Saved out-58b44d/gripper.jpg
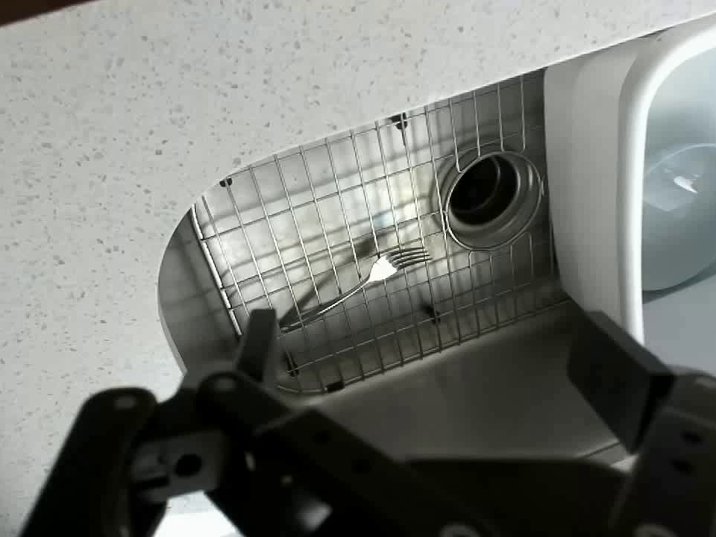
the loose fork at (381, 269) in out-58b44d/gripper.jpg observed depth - 54.0 centimetres
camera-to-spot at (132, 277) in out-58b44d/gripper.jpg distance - 33.1 centimetres
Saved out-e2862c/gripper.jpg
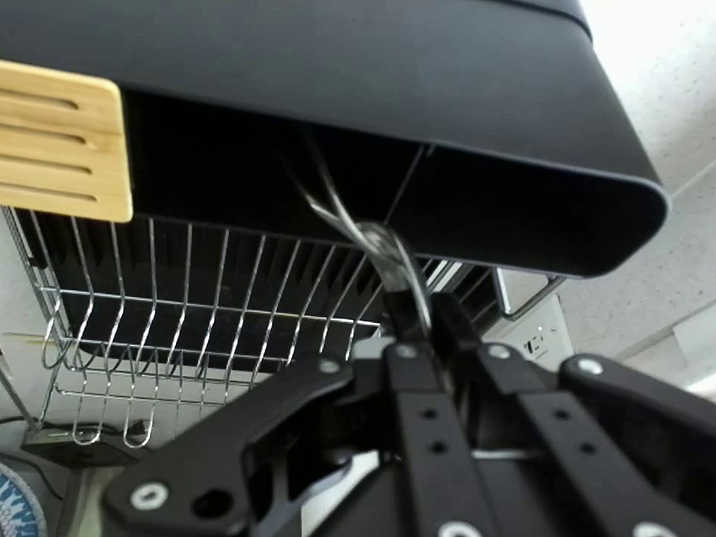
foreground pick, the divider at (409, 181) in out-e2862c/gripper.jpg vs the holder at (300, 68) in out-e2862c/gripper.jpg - the holder
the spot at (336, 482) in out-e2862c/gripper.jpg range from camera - 12.3 centimetres
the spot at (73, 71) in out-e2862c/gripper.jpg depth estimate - 14.7 centimetres
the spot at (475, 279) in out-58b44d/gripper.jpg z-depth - 58.0 centimetres
